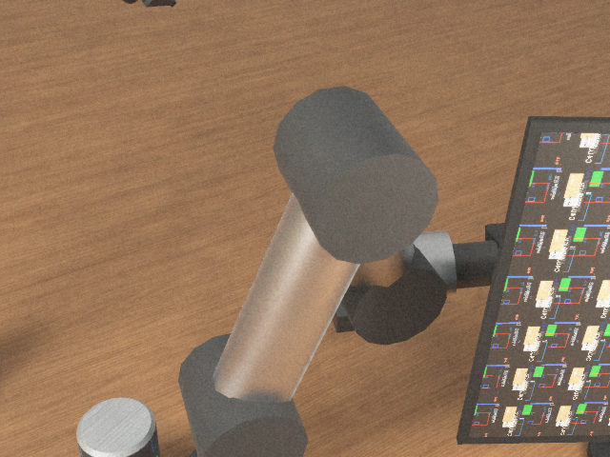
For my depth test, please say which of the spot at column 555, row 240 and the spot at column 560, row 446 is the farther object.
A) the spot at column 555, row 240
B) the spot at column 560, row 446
B
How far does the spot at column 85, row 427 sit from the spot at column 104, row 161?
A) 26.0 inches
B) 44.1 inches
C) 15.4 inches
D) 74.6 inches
A
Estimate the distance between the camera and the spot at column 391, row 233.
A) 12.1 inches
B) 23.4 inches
B
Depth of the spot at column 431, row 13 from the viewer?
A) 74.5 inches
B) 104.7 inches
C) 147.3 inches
A
